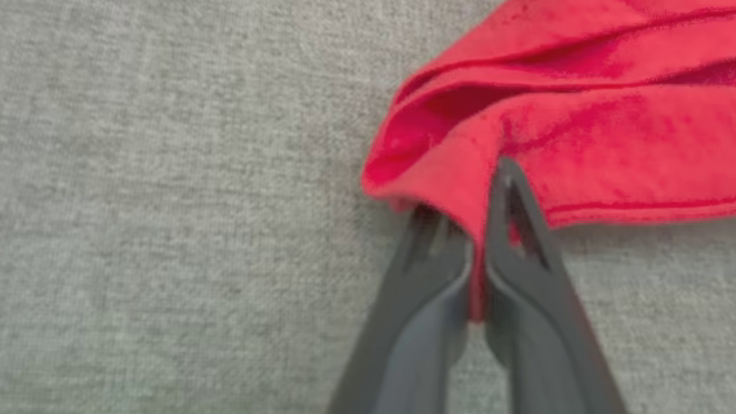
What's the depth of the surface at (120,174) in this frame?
10.5 cm
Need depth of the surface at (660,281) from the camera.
12.1 cm
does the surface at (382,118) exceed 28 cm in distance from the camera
no
